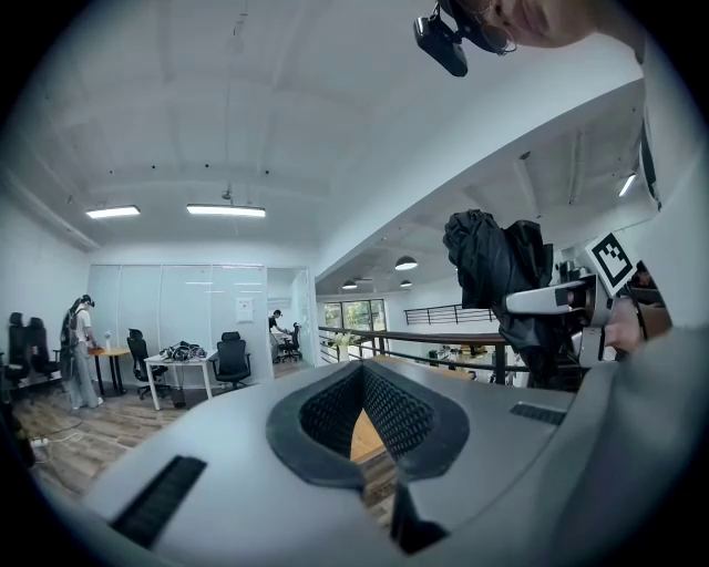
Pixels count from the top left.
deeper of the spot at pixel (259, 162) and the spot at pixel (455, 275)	spot at pixel (455, 275)
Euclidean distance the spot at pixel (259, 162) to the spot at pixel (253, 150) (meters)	0.25
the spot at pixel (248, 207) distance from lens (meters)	2.14
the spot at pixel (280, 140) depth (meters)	1.94
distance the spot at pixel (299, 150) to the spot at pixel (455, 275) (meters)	7.40
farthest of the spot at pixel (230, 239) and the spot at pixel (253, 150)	spot at pixel (230, 239)
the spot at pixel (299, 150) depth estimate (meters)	2.19
